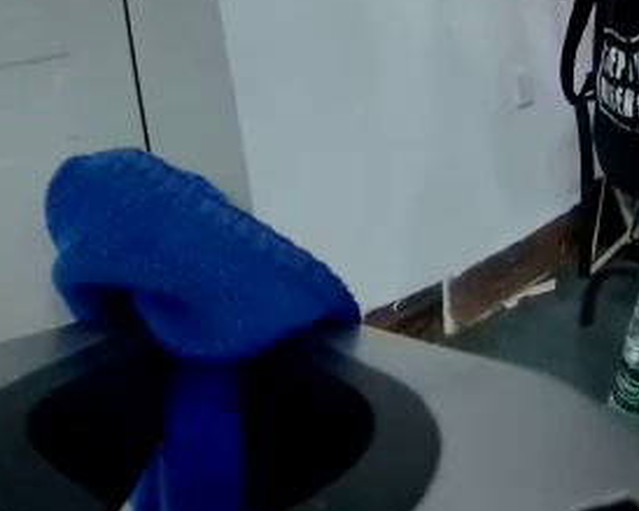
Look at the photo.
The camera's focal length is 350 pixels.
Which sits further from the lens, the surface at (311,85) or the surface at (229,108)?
The surface at (311,85).
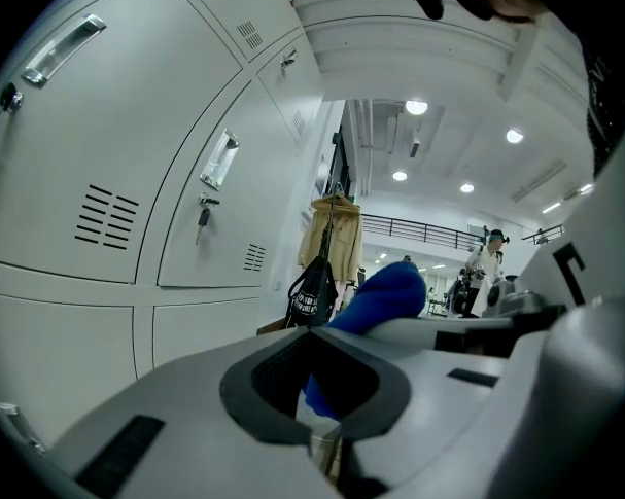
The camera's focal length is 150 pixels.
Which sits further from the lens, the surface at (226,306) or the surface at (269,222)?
The surface at (269,222).
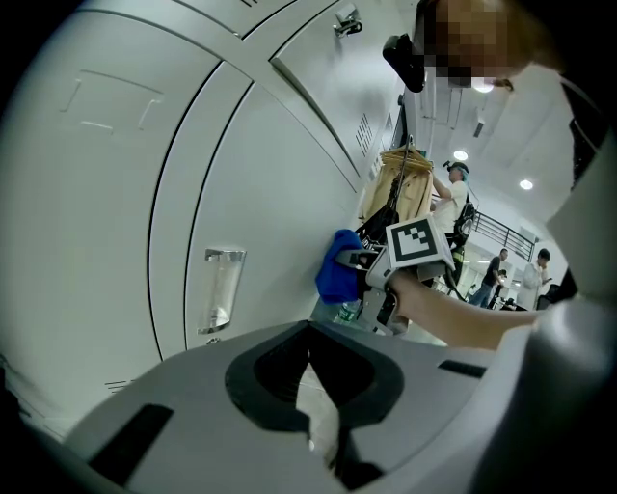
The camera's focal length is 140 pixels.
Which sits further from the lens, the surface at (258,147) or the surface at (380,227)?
The surface at (380,227).
